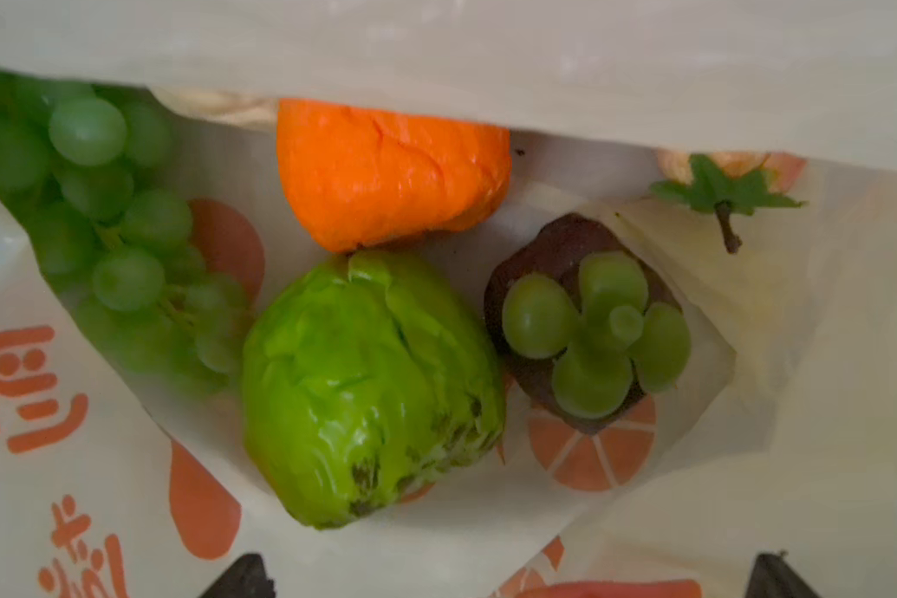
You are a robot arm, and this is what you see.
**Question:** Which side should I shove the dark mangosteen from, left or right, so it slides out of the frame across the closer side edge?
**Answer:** left

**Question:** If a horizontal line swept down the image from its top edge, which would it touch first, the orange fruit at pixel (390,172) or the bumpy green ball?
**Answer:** the orange fruit

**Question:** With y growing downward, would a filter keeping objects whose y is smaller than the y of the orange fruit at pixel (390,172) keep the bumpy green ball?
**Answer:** no

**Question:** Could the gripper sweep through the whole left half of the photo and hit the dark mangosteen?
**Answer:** no

